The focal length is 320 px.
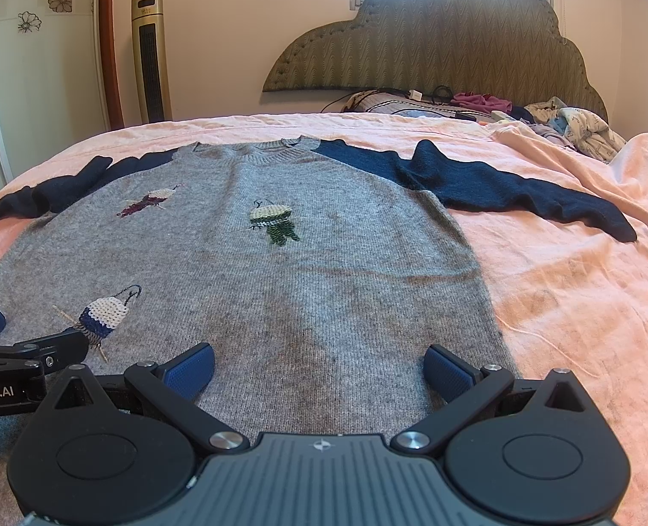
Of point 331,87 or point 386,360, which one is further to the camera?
point 331,87

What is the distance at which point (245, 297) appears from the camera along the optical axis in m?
0.168

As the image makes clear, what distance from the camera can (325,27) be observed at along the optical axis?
3.461 feet

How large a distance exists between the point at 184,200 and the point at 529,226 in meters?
0.315

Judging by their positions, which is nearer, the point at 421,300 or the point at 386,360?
the point at 386,360

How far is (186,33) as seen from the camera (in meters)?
1.008

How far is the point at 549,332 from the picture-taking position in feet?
0.471

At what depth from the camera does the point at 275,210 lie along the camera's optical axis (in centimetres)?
24.7

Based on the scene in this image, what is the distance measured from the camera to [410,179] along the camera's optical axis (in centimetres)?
28.1

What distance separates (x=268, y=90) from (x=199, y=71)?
0.330m

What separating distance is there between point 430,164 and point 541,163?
0.276 metres

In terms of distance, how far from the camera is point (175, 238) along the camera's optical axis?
215 mm

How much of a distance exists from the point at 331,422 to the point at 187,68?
1.479 meters

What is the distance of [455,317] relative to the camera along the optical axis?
15.5cm

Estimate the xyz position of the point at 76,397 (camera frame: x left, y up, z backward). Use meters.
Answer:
(0.070, -0.038, -0.063)

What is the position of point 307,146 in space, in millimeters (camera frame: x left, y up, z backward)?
(20, 149, -388)

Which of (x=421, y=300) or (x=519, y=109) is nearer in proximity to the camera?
(x=421, y=300)
